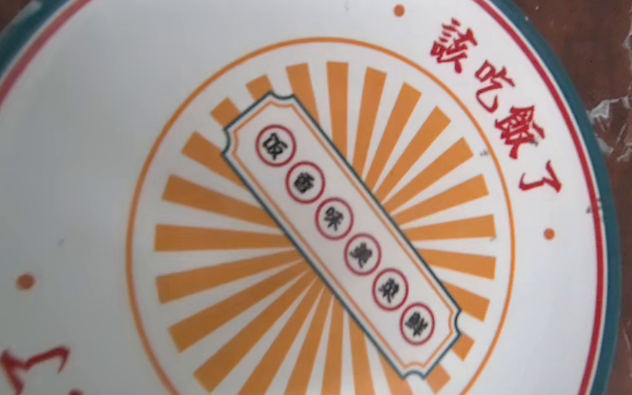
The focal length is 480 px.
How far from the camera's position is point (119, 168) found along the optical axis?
128 millimetres

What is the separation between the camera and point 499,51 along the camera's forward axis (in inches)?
5.74

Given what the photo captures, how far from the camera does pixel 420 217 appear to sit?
14.5cm

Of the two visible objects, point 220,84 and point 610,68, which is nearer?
point 220,84

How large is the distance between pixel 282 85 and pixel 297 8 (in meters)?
0.021

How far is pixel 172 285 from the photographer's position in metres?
0.130

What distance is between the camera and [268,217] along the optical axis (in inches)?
5.34

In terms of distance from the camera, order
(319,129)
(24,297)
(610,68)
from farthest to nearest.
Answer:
(610,68), (319,129), (24,297)

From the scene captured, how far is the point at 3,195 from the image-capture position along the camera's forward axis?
0.385 feet

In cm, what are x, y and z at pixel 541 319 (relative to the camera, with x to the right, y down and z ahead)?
(7.0, 3.5, 14.6)

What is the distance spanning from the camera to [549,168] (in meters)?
0.149

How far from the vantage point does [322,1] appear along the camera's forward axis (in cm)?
14.0

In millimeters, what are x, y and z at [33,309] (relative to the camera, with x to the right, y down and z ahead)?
(-64, 23, 119)

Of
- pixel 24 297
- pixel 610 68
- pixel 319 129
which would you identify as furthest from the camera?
pixel 610 68

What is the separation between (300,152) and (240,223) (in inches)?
0.97

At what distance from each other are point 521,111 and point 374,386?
0.297 feet

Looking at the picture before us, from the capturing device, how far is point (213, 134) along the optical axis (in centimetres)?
13.5

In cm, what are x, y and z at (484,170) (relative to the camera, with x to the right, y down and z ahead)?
(5.4, -0.8, 15.0)

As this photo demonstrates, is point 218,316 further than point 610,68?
No

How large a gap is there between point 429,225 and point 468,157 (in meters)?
0.024

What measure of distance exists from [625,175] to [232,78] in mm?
144

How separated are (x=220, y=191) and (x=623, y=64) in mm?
156
